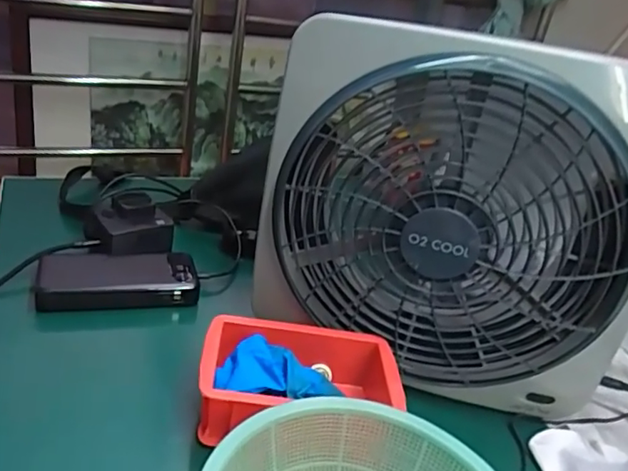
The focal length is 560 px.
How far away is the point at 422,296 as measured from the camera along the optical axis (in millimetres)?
472

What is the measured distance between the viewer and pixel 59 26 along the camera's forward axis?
1.577 m

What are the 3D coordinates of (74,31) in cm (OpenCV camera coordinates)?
(-73.2, -62.6, 161.9)

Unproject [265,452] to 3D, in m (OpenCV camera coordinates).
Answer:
(-0.033, 0.142, 0.367)

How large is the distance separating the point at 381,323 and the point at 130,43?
1.537 metres

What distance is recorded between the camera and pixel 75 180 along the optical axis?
2.478 ft

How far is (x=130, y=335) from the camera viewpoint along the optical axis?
1.759 ft

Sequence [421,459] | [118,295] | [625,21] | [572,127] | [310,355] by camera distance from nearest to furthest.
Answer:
[421,459], [572,127], [310,355], [118,295], [625,21]

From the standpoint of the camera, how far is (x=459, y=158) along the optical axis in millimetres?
424

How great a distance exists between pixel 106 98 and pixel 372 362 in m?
1.474

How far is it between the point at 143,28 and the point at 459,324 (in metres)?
1.554

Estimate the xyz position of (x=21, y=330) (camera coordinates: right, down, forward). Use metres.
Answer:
(-0.285, 0.093, 0.521)

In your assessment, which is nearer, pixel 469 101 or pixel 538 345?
pixel 469 101

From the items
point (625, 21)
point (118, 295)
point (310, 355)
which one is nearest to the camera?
point (310, 355)

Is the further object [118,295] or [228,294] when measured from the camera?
[228,294]

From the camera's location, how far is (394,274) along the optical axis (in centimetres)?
46.0

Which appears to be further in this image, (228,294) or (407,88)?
(228,294)

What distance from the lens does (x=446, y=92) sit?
41.6 centimetres

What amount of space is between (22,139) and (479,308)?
173.4cm

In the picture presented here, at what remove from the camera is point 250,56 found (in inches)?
73.58

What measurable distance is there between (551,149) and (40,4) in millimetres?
1491

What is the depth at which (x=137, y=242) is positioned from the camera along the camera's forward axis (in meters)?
0.602

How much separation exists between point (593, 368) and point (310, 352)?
0.225 meters
